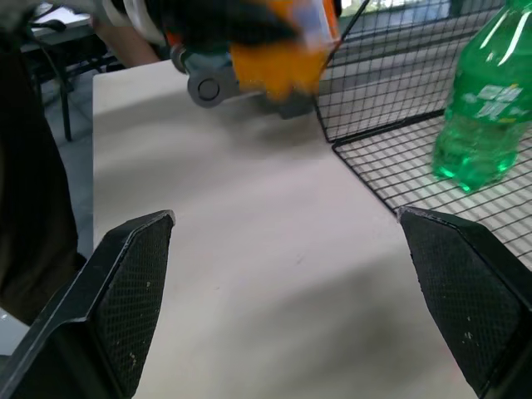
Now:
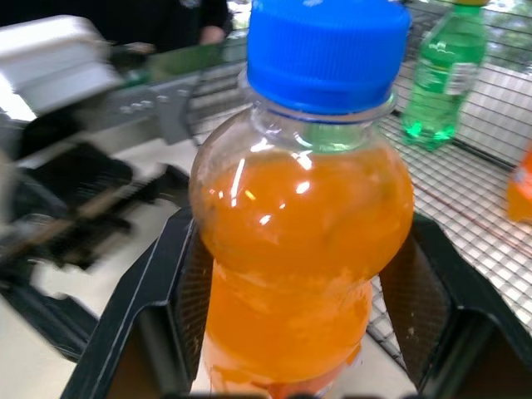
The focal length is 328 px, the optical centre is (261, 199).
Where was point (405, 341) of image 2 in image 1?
on the gripper
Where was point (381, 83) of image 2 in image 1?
moved
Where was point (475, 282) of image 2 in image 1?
on the gripper
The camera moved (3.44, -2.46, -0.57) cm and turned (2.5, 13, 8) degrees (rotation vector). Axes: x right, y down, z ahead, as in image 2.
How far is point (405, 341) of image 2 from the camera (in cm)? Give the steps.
In image 1: it moves with the camera, so can't triangulate
Estimated depth ~ 7.7 cm
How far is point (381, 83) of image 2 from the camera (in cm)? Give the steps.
In image 1: it moved, so can't triangulate
Estimated depth ~ 5.7 cm
